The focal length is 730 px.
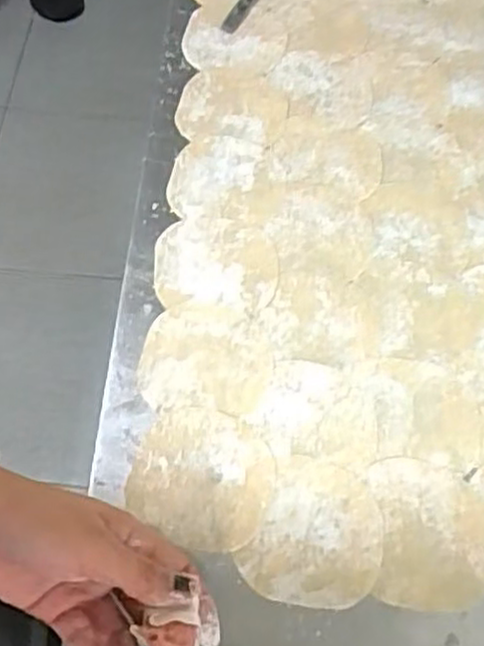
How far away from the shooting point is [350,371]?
477mm

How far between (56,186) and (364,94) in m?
1.04

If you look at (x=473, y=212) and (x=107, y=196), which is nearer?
(x=473, y=212)

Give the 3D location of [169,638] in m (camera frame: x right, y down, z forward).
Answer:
(-0.035, 0.149, 0.356)

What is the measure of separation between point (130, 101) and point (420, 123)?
1.15 meters

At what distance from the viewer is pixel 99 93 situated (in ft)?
5.28

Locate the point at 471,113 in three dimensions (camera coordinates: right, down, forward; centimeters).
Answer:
(17.5, -16.1, 56.3)

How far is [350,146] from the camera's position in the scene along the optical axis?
1.807 feet

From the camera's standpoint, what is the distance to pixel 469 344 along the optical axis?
1.607 feet

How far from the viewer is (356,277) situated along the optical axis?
50.7cm

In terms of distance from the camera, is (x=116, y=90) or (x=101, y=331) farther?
(x=116, y=90)

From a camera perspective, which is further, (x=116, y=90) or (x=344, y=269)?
(x=116, y=90)

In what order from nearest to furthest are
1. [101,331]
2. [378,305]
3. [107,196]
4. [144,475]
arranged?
[144,475], [378,305], [101,331], [107,196]

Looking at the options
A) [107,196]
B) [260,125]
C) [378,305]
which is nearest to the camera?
[378,305]

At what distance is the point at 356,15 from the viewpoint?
614mm

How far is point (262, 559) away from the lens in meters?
0.43

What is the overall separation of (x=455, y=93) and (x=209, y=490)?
35.9cm

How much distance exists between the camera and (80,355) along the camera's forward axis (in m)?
1.29

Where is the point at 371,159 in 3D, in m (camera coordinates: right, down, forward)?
(0.096, -0.122, 0.545)

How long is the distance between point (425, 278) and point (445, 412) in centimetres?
9.3

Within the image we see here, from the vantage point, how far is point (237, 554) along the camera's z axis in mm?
430

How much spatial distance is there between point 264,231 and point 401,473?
18.5 cm

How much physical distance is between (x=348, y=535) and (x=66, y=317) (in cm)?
97.7
